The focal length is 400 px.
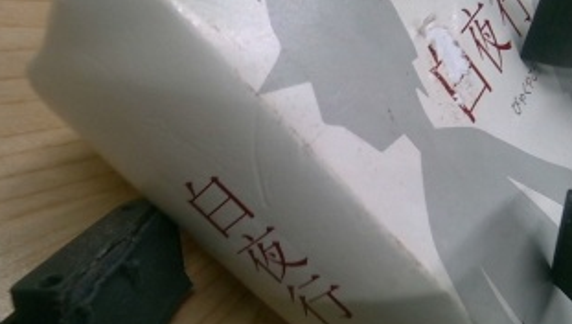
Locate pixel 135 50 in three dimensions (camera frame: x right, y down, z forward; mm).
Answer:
(-23, -17, 64)

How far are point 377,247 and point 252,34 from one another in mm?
41

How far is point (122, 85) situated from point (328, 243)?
4.2 centimetres

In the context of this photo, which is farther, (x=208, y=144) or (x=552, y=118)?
(x=552, y=118)

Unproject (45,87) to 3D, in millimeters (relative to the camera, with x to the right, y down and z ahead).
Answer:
(-41, -13, 73)

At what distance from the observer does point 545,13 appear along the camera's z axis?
98 millimetres

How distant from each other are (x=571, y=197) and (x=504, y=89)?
32 mm

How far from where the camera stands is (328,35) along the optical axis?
0.074m

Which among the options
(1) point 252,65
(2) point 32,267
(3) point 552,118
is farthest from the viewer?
(3) point 552,118

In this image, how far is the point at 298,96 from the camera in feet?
0.218

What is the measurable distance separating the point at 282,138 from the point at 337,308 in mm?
39

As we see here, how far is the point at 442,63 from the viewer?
0.087 metres

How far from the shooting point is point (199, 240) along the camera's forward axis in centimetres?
7.9

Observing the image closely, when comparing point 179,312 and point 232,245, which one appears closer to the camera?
point 232,245

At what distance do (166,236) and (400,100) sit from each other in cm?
5.3

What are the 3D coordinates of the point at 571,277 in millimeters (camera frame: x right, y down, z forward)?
(61, 25, 78)

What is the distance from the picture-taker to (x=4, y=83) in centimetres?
10.8

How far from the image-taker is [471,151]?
84 millimetres

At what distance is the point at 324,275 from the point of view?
7.8 cm

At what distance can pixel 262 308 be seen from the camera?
0.353 ft

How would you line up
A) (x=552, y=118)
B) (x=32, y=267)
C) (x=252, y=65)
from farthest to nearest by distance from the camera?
(x=552, y=118)
(x=32, y=267)
(x=252, y=65)

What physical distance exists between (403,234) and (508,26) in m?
0.075
